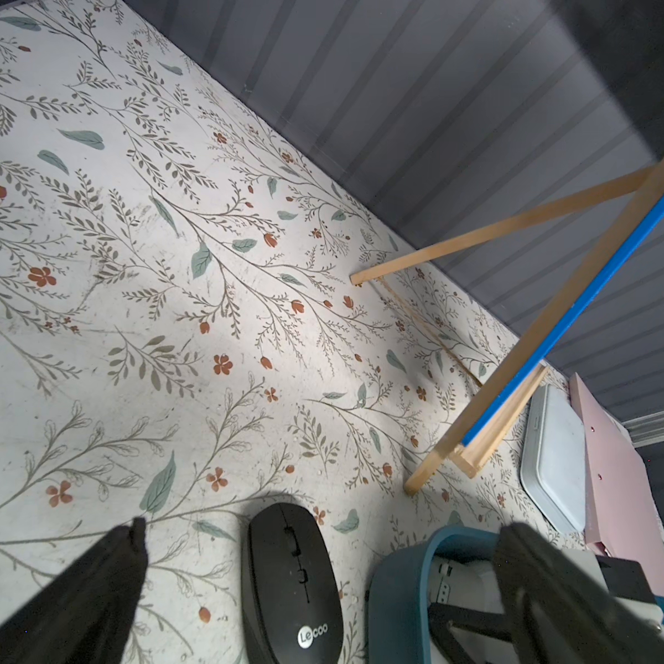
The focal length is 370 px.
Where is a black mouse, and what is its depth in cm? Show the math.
Position in the image: (291, 605)
Endpoints: (242, 583), (336, 583)
Size in the image = 336 - 242 = 94 px
Real size ≈ 5.9 cm
Depth = focal length · real size / size in the image = 370 · 5.9 / 94 = 23.2 cm
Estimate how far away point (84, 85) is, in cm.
33.0
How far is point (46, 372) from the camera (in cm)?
21.8
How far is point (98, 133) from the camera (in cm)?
31.7
